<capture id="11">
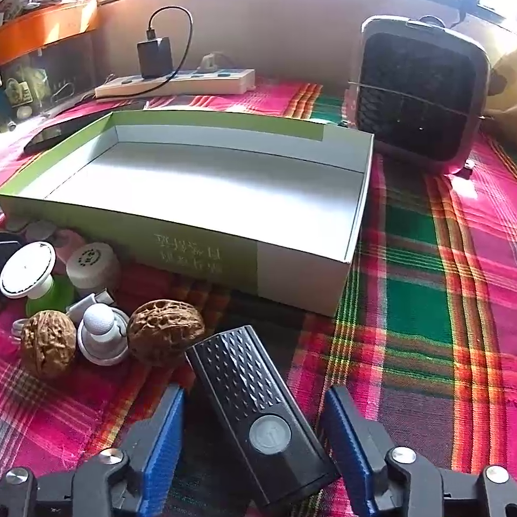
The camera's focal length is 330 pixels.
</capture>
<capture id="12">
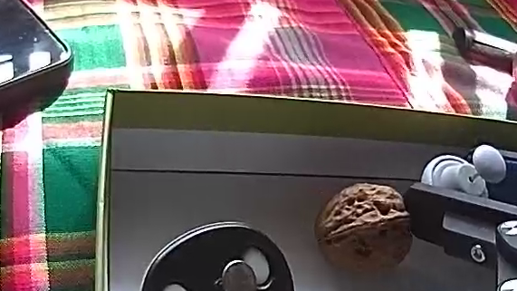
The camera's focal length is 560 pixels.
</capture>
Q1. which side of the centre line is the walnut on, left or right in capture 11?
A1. left

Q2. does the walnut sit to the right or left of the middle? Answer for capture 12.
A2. right

